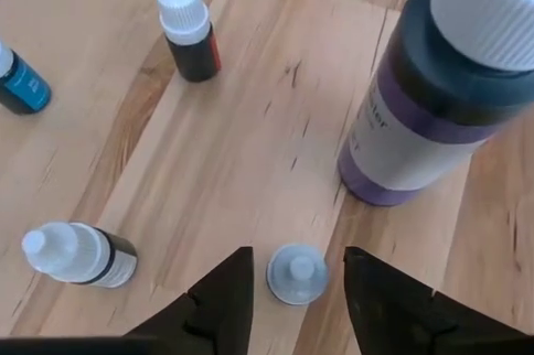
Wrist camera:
The small white-capped bottle near x=297, y=273 lies roughly 1.0 cm from the fingertips.
